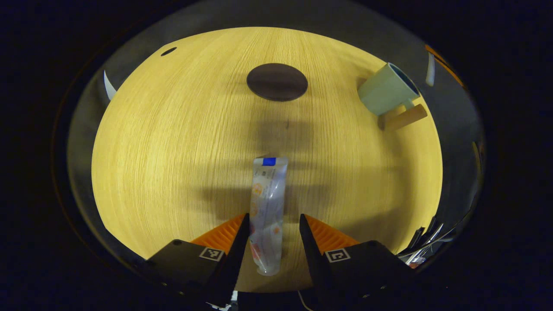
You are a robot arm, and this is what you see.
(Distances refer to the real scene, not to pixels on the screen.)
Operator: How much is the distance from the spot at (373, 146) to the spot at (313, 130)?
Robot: Close to 11.0 centimeters.
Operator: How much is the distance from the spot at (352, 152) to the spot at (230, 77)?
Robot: Close to 23.2 centimeters.
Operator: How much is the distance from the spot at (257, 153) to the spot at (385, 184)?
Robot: Close to 21.1 centimeters.
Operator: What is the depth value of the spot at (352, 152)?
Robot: 17.4 centimeters, roughly.
